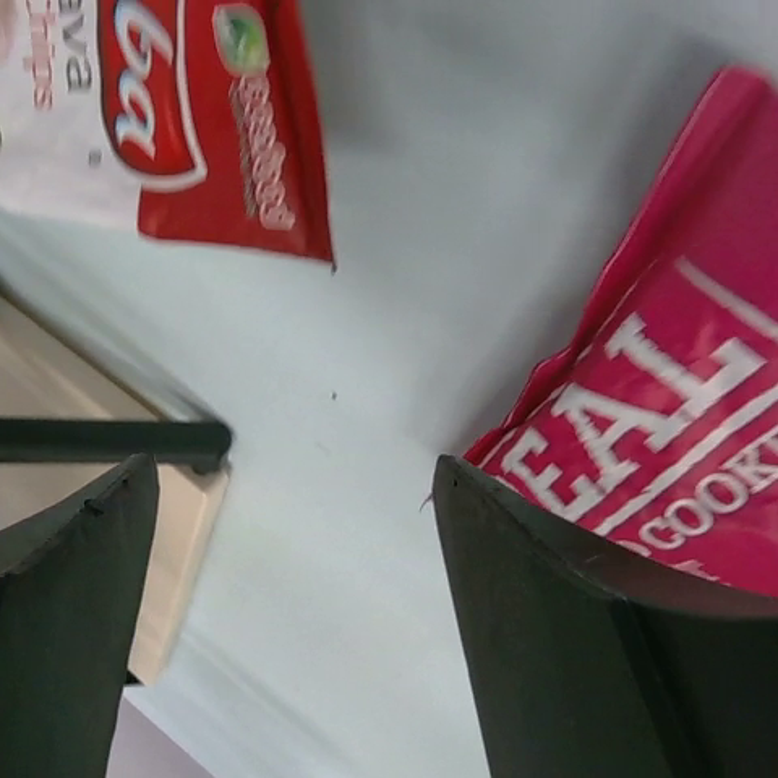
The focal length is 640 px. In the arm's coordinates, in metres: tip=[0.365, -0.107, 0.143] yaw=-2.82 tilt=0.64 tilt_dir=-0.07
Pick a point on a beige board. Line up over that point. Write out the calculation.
Beige board: at (29, 373)
Spot straight below the gripper: (493, 264)
Gap right in the picture ≈ -0.289 m
Gap up in the picture ≈ -0.147 m
Picture right, in the arm's axes = (cos(yaw), sin(yaw)) = (cos(-2.82), sin(-2.82)) = (-0.949, -0.316)
Picture up, in the arm's axes = (-sin(yaw), cos(yaw)) = (0.316, -0.949)
Move = gap right × picture right + gap up × picture up = -0.289 × (-0.949, -0.316) + (-0.147) × (0.316, -0.949) = (0.228, 0.231) m
New position = tip + move = (0.365, -0.107) + (0.228, 0.231) = (0.593, 0.124) m
Distance to move = √(0.228² + 0.231²) = 0.325 m
Lined up before the move (within 0.02 m)? 0.325 ≥ 0.02, so no
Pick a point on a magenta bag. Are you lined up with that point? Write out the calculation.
Magenta bag: at (660, 433)
Spot straight below the gripper: (493, 264)
Gap right in the picture ≈ 0.071 m
Gap up in the picture ≈ -0.019 m
Picture right, in the arm's axes = (cos(yaw), sin(yaw)) = (cos(-2.82), sin(-2.82)) = (-0.949, -0.316)
Picture up, in the arm's axes = (-sin(yaw), cos(yaw)) = (0.316, -0.949)
Move = gap right × picture right + gap up × picture up = 0.071 × (-0.949, -0.316) + (-0.019) × (0.316, -0.949) = (-0.073, -0.004) m
New position = tip + move = (0.365, -0.107) + (-0.073, -0.004) = (0.292, -0.111) m
Distance to move = √((-0.073)² + (-0.004)²) = 0.073 m
Lined up (within 0.02 m)? 0.073 ≥ 0.02, so no
